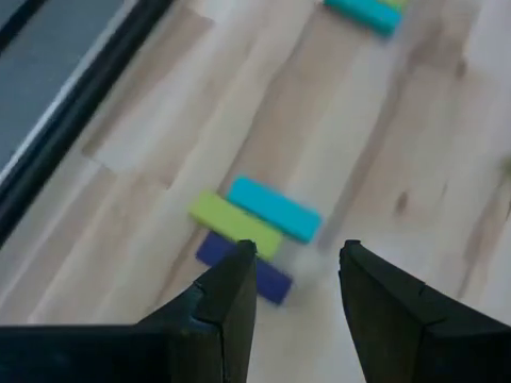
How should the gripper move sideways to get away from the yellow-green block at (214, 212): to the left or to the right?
Right.
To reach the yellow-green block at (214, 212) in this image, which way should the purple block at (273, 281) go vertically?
Up.
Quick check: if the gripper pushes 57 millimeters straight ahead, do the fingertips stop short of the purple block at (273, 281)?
Yes.
